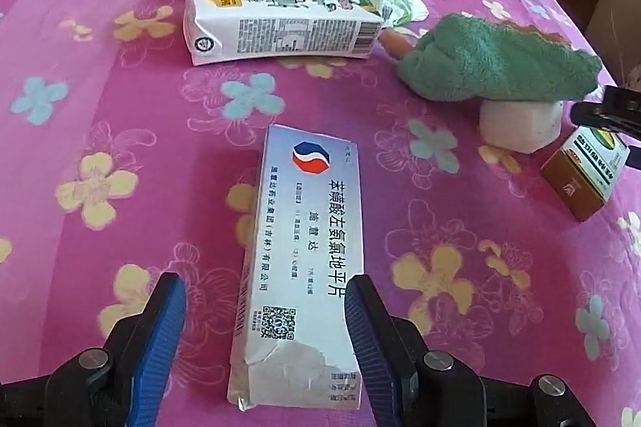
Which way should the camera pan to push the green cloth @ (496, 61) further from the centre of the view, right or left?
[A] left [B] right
A
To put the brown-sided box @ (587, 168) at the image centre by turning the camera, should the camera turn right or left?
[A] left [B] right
B
